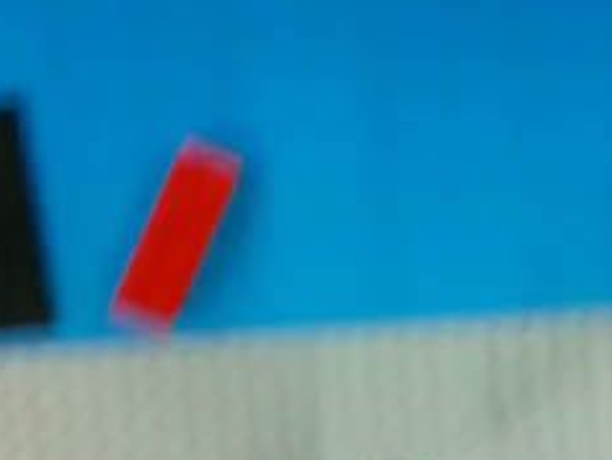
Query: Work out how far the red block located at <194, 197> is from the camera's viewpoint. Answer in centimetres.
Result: Approx. 30 cm.
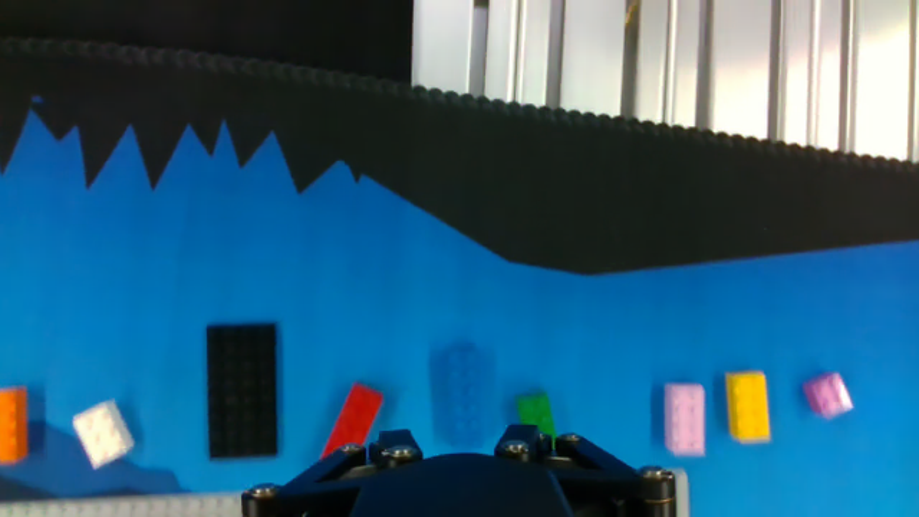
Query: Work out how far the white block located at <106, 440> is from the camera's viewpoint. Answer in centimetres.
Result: Approx. 30 cm.
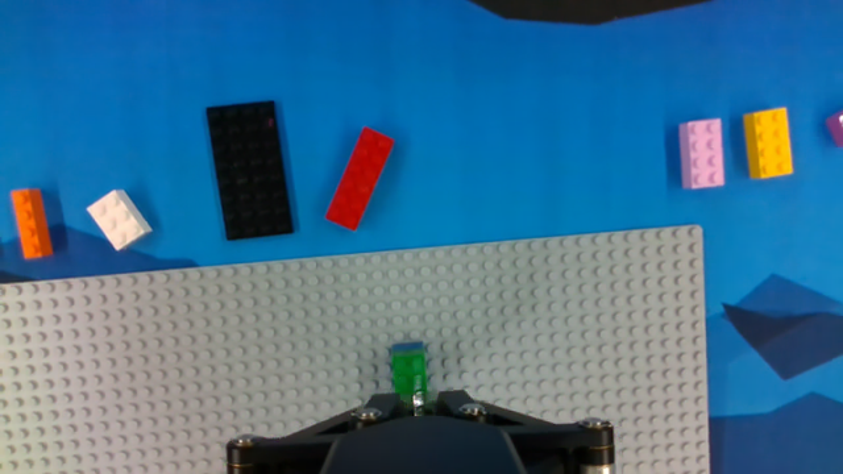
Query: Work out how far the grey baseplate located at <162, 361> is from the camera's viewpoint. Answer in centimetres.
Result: Approx. 30 cm.
